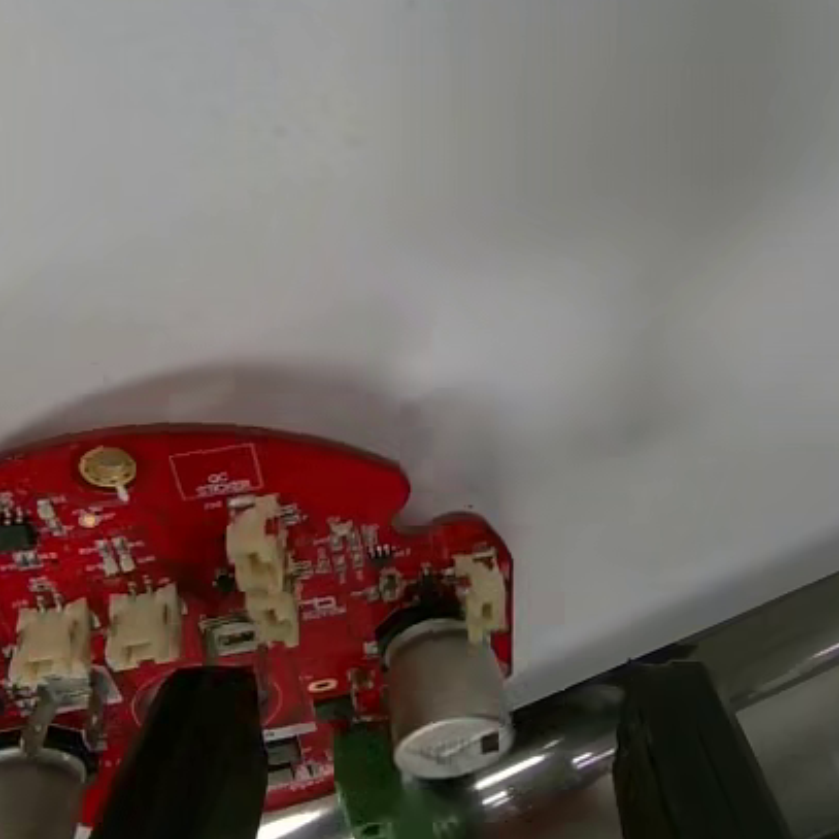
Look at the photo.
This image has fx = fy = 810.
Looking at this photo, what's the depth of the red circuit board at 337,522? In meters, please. 0.102
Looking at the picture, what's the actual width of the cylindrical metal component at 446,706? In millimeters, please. 16
